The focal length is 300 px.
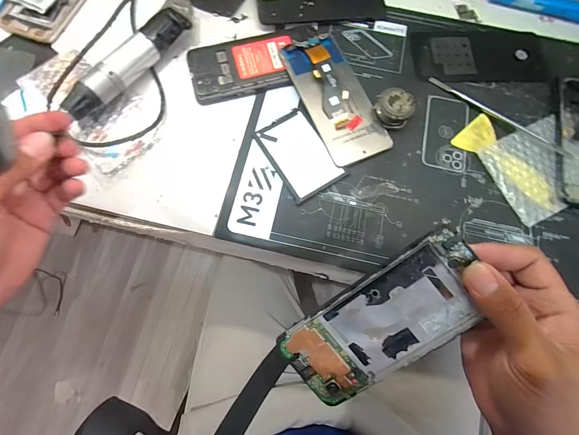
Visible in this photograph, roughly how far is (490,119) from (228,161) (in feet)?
0.962

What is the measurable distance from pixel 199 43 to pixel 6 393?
1.281 m

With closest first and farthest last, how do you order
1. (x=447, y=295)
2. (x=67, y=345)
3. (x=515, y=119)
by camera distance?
(x=447, y=295) → (x=515, y=119) → (x=67, y=345)

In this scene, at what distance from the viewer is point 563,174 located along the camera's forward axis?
30.3cm

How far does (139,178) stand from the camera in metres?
0.305

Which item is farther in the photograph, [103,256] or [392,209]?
[103,256]

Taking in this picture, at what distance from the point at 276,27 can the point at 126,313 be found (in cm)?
103.1

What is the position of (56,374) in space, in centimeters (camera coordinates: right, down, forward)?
(-76.4, 51.5, 96.7)

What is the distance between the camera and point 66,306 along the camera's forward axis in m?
1.024

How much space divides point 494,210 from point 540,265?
0.391ft

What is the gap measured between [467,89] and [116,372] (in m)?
1.197

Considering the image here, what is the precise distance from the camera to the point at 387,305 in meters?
0.219

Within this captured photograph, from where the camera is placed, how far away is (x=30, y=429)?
3.043ft

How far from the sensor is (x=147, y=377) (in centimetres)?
97.2

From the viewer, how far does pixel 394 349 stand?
0.225 m

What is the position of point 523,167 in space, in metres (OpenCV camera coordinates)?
(0.243, -0.052, 0.307)

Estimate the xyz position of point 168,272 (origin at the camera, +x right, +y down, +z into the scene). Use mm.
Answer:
(-437, 198, 1067)

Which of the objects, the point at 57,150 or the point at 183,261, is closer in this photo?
the point at 57,150

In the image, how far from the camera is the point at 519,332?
0.173 m

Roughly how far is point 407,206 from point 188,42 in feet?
1.044

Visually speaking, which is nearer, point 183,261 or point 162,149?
point 162,149

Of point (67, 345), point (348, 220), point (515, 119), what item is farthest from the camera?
point (67, 345)

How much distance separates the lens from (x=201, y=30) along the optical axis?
361 millimetres
